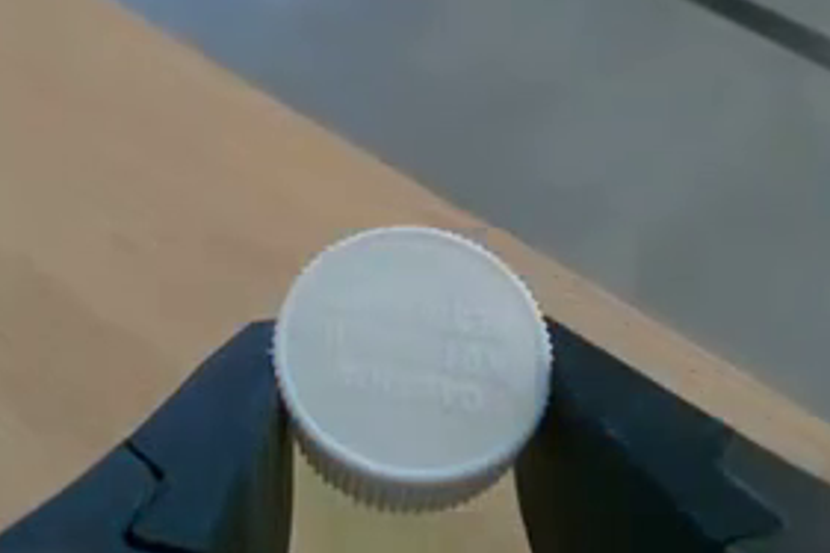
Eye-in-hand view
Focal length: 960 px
Question: Estimate the white cap's real width, not how big it looks in the image.
Answer: 1.0 in

Question: depth of the white cap
(a) 3.5 in (b) 6.2 in
Answer: a

